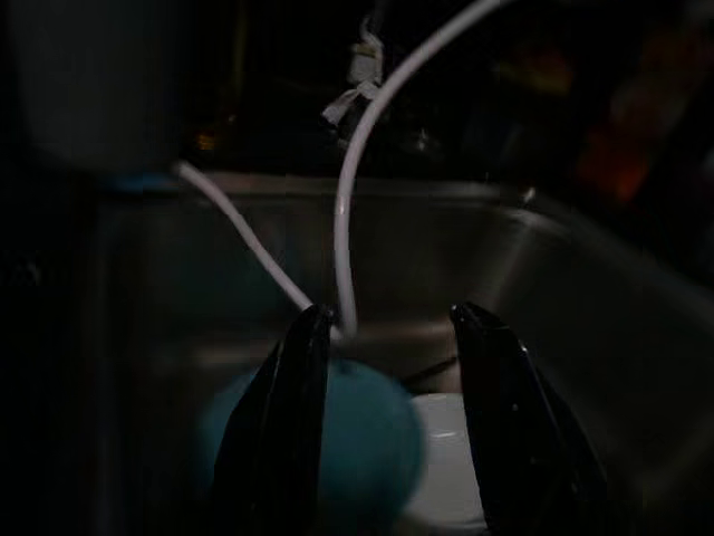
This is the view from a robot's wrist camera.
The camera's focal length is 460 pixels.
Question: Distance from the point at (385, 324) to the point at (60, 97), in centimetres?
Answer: 38.7 centimetres

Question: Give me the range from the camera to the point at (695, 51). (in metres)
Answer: 0.508 metres

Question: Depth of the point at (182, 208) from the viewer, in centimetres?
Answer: 38.3 centimetres

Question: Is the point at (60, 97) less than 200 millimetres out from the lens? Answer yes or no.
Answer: No

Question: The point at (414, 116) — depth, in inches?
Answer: 22.7 inches

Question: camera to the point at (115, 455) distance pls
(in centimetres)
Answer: 20.1 centimetres

